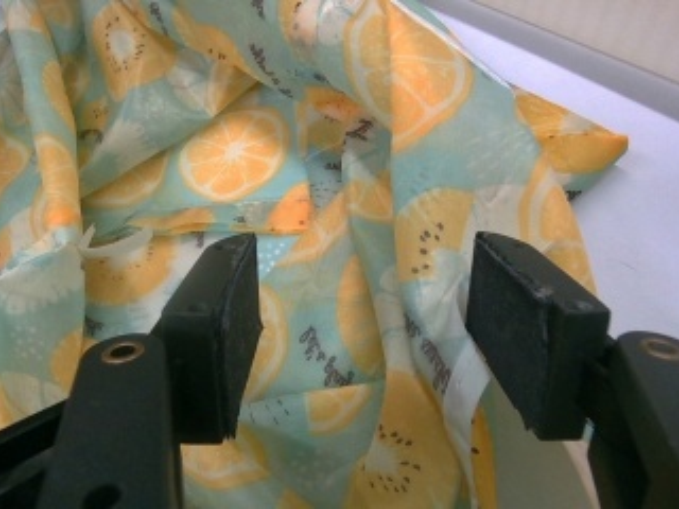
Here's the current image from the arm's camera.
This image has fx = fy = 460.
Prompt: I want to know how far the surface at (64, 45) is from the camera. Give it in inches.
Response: 8.1 inches

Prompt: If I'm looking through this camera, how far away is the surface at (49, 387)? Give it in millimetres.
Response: 132 millimetres

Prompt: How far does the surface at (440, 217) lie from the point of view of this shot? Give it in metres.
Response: 0.099 metres

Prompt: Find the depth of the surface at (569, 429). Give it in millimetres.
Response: 73 millimetres

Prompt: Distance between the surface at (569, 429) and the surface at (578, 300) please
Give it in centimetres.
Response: 2.1 centimetres

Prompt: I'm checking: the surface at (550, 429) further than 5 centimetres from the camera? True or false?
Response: True

